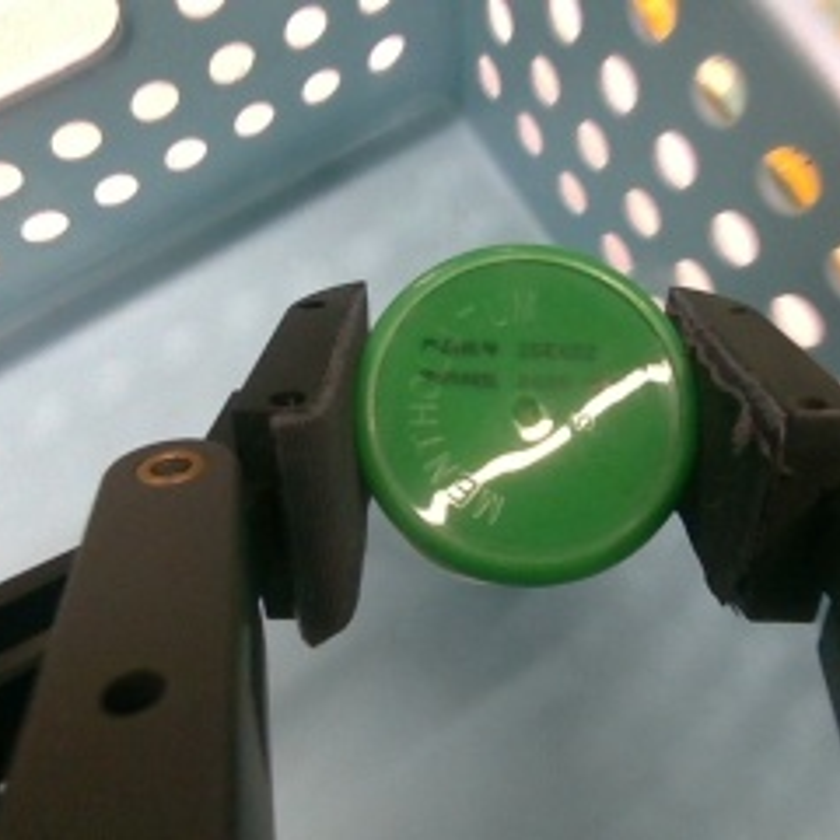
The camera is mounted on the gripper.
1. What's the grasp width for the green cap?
I'd estimate 3.5 centimetres.
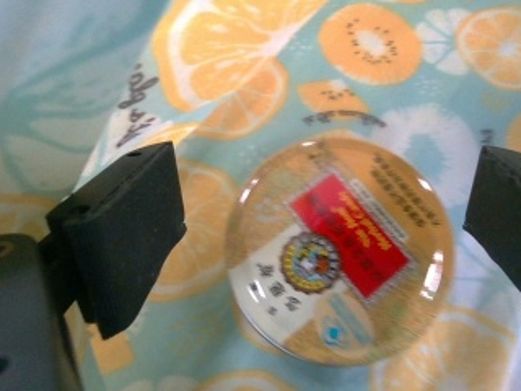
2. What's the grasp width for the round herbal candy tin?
I'd estimate 6.8 centimetres.
